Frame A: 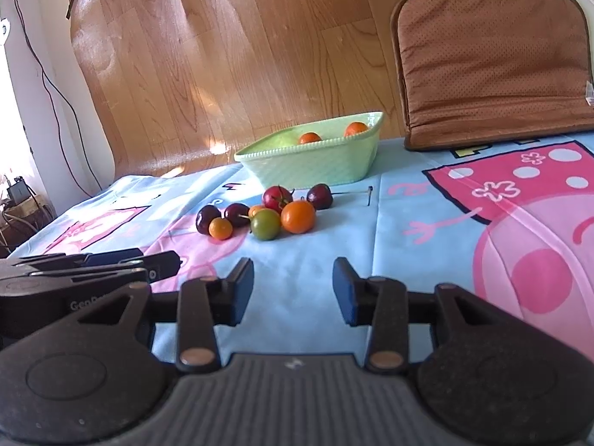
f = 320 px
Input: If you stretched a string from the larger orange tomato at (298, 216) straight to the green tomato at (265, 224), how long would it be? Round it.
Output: 3 cm
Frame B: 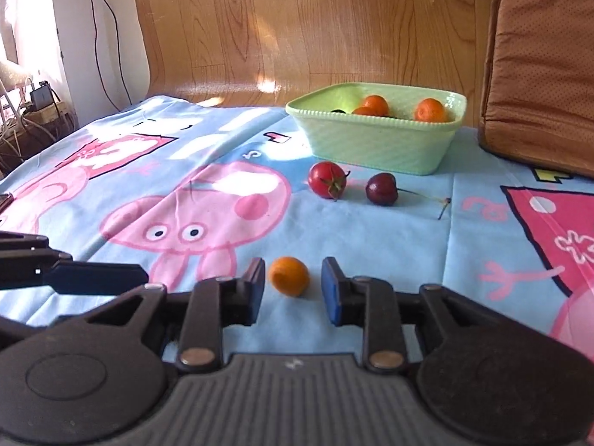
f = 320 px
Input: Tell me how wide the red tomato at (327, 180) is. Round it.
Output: 3 cm
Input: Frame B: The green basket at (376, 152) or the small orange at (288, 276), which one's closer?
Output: The small orange
